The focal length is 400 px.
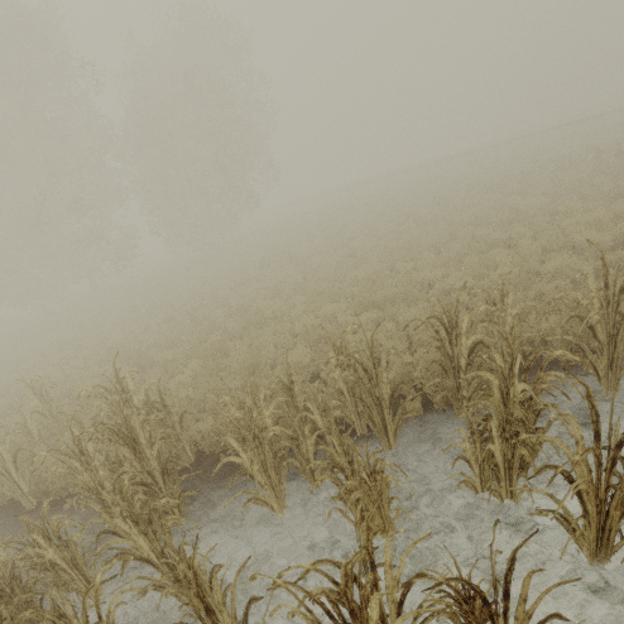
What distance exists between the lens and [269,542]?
4.65 m

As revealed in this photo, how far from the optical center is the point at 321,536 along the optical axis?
14.9ft

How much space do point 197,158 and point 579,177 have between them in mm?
21525

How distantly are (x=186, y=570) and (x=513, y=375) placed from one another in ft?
12.3

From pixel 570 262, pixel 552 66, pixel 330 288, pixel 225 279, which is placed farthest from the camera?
pixel 552 66

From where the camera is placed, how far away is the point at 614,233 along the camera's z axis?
8.96 meters

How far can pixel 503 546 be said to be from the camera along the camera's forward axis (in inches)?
155

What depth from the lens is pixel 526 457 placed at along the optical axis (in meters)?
3.93

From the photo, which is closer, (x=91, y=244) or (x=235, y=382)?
(x=235, y=382)

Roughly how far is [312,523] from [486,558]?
1943 millimetres

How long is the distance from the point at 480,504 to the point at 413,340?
3688 millimetres

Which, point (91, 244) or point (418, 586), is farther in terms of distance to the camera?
point (91, 244)

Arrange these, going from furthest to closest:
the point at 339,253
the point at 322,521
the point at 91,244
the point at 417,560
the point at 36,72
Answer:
the point at 91,244, the point at 36,72, the point at 339,253, the point at 322,521, the point at 417,560

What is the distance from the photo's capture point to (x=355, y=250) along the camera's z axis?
16.0 metres

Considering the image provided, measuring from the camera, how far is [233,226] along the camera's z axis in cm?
3312

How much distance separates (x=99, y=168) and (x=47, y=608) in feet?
88.4

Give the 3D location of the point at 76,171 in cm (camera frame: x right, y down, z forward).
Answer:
(-1402, -825, 2428)

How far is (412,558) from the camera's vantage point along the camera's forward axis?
4.03 meters

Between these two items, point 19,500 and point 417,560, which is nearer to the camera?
point 417,560

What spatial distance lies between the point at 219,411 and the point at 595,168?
56.9 feet
